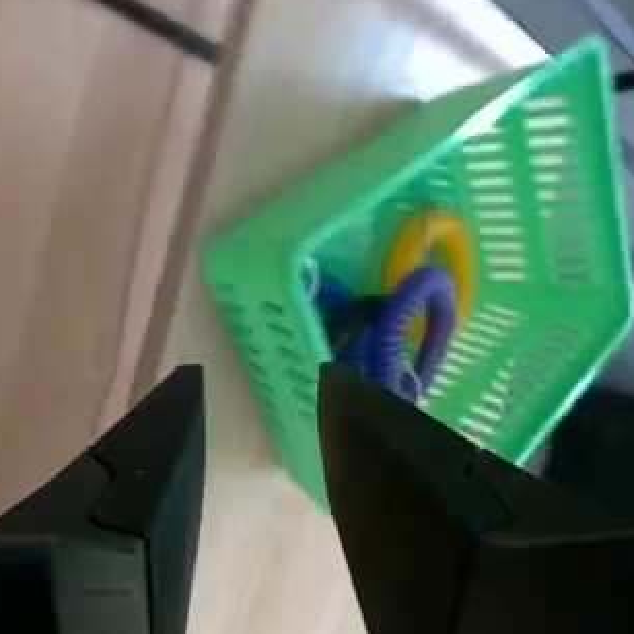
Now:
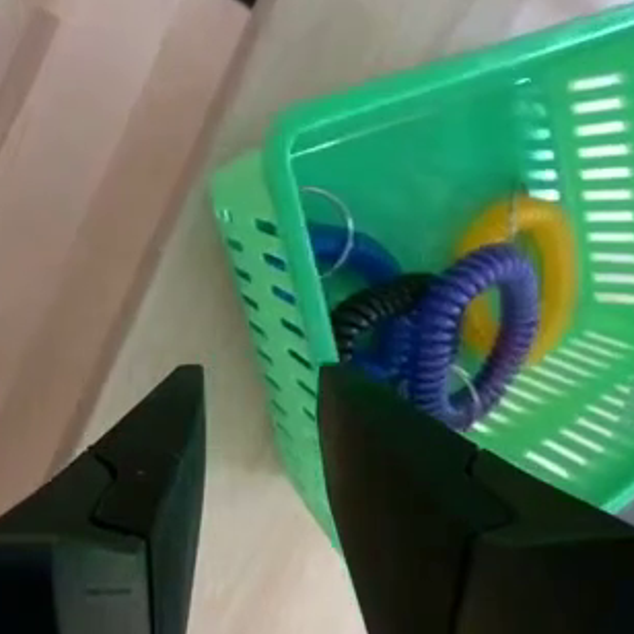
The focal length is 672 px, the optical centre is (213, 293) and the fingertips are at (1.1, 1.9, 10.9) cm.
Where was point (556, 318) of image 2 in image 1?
[465, 302]
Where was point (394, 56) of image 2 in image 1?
[329, 120]
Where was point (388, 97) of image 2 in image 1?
[361, 197]
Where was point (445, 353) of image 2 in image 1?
[396, 356]
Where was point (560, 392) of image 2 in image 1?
[477, 361]
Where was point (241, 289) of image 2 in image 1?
[245, 340]
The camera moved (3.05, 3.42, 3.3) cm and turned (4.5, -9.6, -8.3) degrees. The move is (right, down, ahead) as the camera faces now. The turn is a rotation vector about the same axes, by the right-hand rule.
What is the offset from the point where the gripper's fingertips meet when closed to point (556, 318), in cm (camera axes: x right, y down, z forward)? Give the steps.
Same point in image 1: (465, 302)
Lens distortion: small
Corrected for the turn = (465, 302) rotated by (-4.5, 9.6, 8.3) degrees = (597, 406)
Parallax in y = 406 - 318 = 88 px
Pixels from centre = 406 - 293 = 113 px
Depth = (focal length · move down - pixels from centre · move ahead) / parallax = (672 · 3.42 - 113 · 3.3) / 88 = (2298.24 - 372.9) / 88 = 1925.34 / 88 = 21.9 cm
Right of the camera = (x - centre x) · depth / focal length = (556 - 213) · 21.9 / 672 = 11.2 cm
Down from the camera = (y - centre y) · depth / focal length = (318 - 293) · 21.9 / 672 = 0.8 cm
From the fingertips = (right, down, depth) - fingertips = (11.2, 0.8, 21.9) - (1.1, 1.9, 10.9) = (10.1, -1.1, 11.0) cm
Between the fingers? no
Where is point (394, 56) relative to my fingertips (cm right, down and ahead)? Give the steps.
Same point in image 1: (329, 120)
Lens distortion: small
Corrected for the turn = (329, 120) rotated by (-4.5, 9.6, 8.3) degrees = (467, 196)
Parallax in y = 196 - 56 = 140 px
Pixels from centre = 196 - 293 = -97 px
Depth = (focal length · move down - pixels from centre · move ahead) / parallax = (672 · 3.42 - (-97) · 3.3) / 140 = (2298.24 - (-320.1)) / 140 = 2618.34 / 140 = 18.7 cm
Right of the camera = (x - centre x) · depth / focal length = (394 - 213) · 18.7 / 672 = 5.0 cm
Down from the camera = (y - centre y) · depth / focal length = (56 - 293) · 18.7 / 672 = -6.6 cm
From the fingertips = (right, down, depth) - fingertips = (5.0, -6.6, 18.7) - (1.1, 1.9, 10.9) = (3.9, -8.5, 7.8) cm
Between the fingers? no
